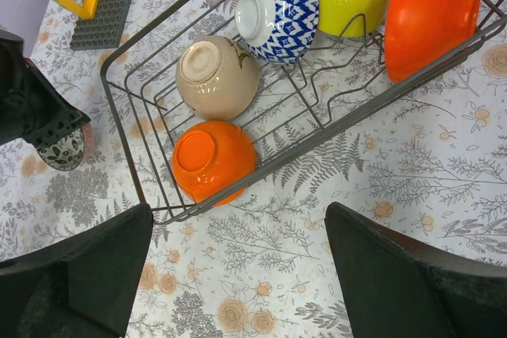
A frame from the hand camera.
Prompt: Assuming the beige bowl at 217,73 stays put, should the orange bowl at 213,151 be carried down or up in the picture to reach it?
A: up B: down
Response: A

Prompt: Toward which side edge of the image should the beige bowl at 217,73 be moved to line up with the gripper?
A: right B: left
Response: A

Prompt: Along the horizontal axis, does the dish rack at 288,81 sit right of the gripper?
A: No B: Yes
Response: B

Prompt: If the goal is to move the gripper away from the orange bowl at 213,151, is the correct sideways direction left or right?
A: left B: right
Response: B

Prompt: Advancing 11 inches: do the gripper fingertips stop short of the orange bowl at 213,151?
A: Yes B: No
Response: B

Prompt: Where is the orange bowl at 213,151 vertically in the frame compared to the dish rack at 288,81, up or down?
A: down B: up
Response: A

